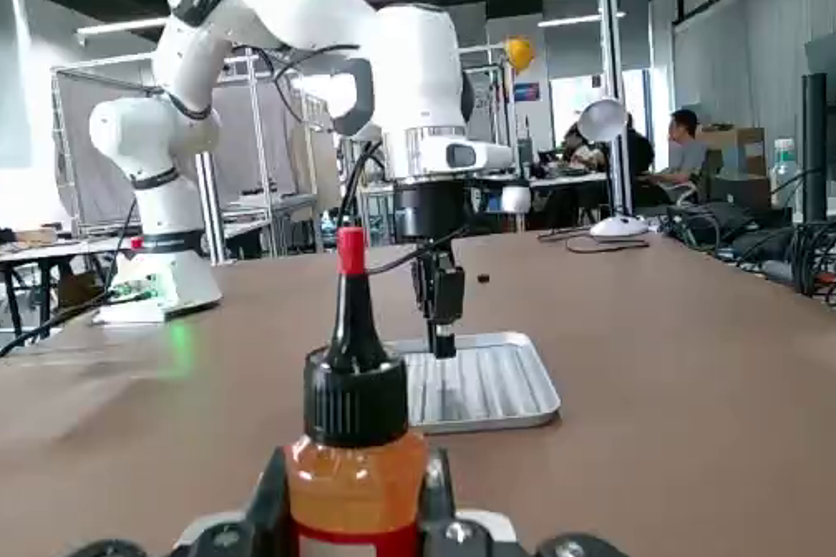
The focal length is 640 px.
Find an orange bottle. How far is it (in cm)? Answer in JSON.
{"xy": [357, 463], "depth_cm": 12.7}
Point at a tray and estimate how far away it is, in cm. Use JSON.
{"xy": [498, 387], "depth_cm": 64.5}
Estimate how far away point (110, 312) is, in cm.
116.0
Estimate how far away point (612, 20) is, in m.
1.671
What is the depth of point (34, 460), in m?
0.594
